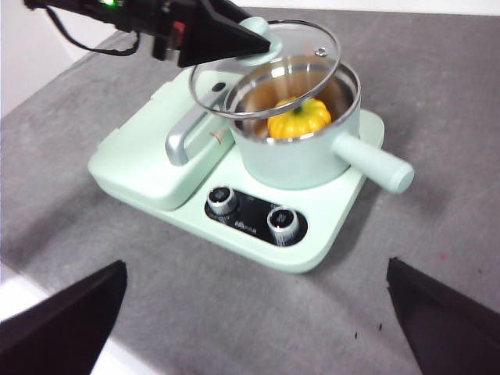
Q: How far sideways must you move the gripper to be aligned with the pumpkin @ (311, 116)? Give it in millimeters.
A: right by 67 mm
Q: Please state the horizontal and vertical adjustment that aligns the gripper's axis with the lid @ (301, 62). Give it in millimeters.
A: right by 52 mm and up by 58 mm
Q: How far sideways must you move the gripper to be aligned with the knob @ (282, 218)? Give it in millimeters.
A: right by 28 mm
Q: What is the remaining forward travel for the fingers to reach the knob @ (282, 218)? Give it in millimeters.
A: 238 mm
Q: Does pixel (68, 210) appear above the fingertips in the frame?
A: yes
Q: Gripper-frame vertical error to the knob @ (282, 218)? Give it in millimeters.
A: down by 98 mm
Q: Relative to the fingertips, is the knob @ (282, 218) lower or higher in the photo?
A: higher
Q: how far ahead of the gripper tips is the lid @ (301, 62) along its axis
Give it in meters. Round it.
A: 0.33 m
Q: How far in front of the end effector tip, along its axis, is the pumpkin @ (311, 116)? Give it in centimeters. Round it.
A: 33 cm
